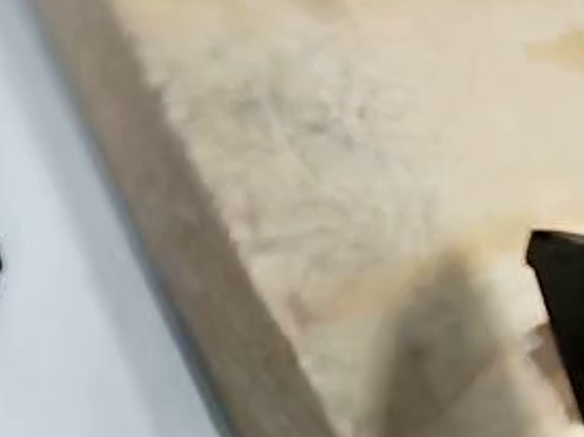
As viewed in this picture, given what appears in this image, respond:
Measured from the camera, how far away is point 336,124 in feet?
0.356

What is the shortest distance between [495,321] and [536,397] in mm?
12

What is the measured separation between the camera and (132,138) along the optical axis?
102 mm

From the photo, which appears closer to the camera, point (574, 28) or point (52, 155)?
point (52, 155)

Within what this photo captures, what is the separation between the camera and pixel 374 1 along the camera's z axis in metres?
0.130

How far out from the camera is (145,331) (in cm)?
10.6

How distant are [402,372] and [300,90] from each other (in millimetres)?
49

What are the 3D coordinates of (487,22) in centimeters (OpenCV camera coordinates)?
(4.1, -4.1, 14.0)

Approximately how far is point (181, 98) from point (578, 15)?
0.358 feet

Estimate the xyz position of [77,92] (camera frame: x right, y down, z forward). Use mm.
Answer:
(-41, -24, 120)

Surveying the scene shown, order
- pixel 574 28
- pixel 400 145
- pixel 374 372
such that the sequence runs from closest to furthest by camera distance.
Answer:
pixel 374 372, pixel 400 145, pixel 574 28

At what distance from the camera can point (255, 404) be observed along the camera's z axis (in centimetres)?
9.7

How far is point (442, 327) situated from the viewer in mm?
95

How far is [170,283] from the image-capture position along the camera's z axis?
0.350 ft

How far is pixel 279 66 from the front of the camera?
10.9 cm

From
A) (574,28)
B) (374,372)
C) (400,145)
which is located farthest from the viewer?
(574,28)

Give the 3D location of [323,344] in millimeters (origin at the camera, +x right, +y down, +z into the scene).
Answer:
(4, 17, 87)

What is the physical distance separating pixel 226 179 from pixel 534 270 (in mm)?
48

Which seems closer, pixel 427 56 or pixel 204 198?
pixel 204 198

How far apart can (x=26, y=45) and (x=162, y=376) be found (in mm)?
70

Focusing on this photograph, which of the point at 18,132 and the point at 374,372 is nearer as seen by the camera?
the point at 374,372

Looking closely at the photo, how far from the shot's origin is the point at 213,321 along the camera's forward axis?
99mm

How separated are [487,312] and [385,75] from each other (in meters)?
0.046
